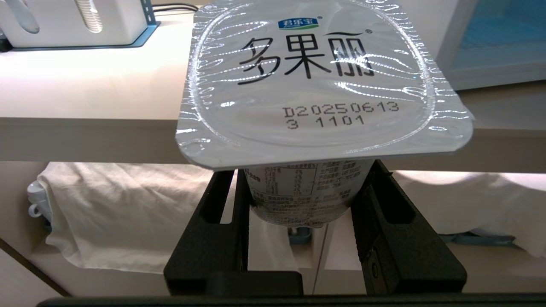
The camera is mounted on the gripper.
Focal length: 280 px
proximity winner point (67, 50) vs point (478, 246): Point (67, 50)
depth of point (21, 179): 0.75 m
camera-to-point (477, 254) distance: 0.78 m
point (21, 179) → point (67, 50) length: 0.39 m
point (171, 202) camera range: 0.74 m
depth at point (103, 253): 0.79 m
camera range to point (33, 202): 0.75 m
